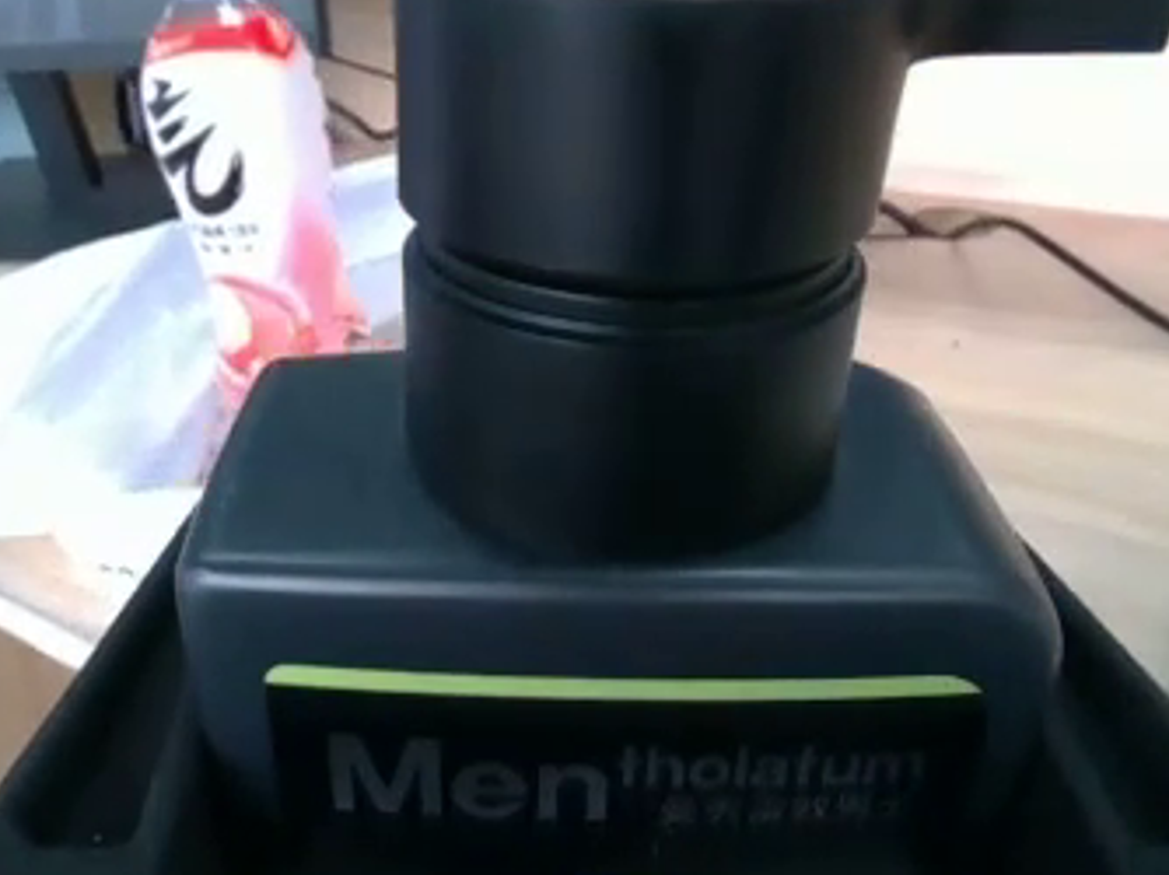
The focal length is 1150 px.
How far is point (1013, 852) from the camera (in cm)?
9.4
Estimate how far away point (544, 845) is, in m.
0.091
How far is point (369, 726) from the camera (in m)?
0.086
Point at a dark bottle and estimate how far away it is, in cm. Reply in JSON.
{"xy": [624, 638], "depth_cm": 8.2}
